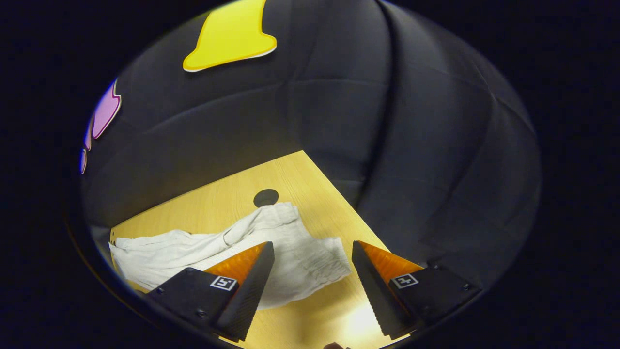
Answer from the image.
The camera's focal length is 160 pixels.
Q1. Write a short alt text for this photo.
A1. A gripper's two jaws reach toward a crumpled white cloth on a wooden table, with dark drapes behind.

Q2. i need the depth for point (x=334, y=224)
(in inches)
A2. 7.9 in

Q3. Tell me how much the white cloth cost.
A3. The photo doesn't show what the white cloth cost, so I can't tell.

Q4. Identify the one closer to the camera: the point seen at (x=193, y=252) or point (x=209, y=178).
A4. The point seen at (x=193, y=252)

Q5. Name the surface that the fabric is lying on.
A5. A light wooden tabletop

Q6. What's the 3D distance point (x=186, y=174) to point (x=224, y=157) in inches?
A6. 4.3 in

